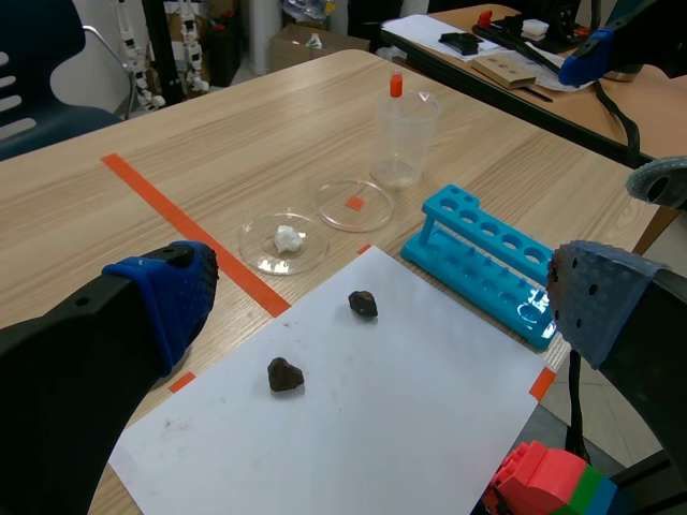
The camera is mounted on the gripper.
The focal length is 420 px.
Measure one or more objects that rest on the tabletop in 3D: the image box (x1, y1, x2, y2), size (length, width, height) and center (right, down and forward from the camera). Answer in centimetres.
- blue test tube rack: [401, 185, 556, 350], [15.9, 8.0, 7.4], [14.6, 0.0, 40.2] cm

